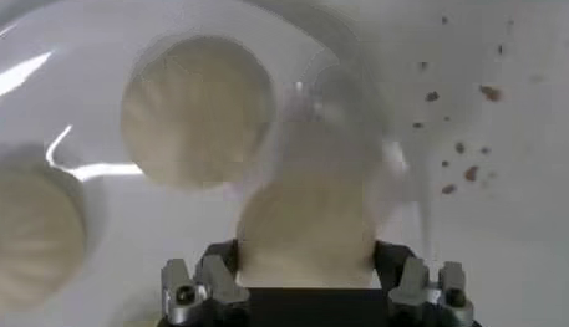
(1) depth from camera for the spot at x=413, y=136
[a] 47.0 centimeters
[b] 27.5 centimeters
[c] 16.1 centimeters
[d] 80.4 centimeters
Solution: b
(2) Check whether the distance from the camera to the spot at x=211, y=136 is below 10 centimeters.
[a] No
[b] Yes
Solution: a
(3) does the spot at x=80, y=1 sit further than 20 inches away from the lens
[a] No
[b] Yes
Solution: a
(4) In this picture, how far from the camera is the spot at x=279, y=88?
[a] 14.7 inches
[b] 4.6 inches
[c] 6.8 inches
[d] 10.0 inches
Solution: d
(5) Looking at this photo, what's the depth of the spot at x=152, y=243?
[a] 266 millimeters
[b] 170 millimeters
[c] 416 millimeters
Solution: a
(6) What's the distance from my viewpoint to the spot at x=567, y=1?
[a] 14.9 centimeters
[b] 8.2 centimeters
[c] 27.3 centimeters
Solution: c
